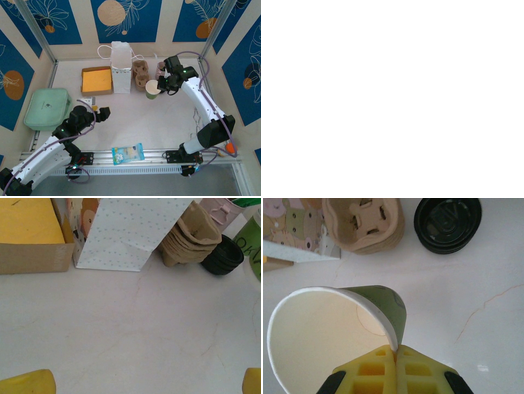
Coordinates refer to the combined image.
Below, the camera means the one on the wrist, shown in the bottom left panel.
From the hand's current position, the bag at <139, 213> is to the left.
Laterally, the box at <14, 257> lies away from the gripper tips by 15.6 cm to the left.
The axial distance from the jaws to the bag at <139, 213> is 22.1 cm.
